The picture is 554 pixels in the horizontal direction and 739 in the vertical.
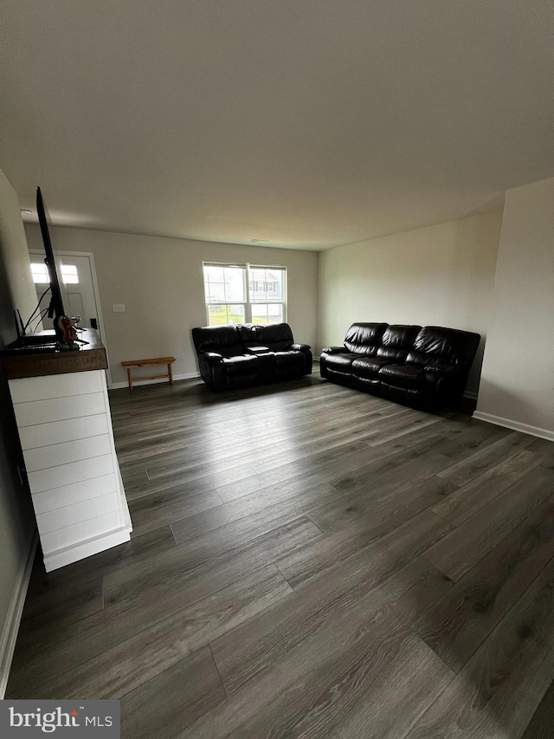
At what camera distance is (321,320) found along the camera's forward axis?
6875 mm

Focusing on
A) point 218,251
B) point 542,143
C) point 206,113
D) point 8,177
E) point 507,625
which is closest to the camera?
point 507,625

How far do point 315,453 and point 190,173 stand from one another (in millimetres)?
2667

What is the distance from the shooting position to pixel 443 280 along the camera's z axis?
433 centimetres

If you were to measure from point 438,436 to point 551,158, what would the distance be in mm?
2479

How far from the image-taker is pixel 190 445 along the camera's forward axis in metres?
2.92

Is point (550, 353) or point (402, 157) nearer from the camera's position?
point (402, 157)

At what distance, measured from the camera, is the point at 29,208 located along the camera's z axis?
10.9ft

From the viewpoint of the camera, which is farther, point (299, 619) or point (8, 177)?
point (8, 177)

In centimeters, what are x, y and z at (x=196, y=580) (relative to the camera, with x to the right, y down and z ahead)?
(-41, 108, 150)

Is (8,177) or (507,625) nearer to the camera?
(507,625)

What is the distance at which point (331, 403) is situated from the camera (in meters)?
4.08

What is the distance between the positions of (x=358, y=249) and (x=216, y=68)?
4718 mm

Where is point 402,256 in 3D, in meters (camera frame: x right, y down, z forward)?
(2.06, -1.86, 4.87)

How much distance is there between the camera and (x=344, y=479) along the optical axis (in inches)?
91.5

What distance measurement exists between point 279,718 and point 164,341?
4.98 m

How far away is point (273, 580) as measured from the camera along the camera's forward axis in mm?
1494

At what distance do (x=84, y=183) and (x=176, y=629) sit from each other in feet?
11.1

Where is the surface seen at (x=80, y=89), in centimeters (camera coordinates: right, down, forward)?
(-100, -142, 150)

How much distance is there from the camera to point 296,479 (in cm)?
234

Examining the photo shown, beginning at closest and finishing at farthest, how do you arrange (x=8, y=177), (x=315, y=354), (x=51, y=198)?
1. (x=8, y=177)
2. (x=51, y=198)
3. (x=315, y=354)

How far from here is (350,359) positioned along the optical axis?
467 cm

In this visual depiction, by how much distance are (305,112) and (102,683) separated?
283 centimetres
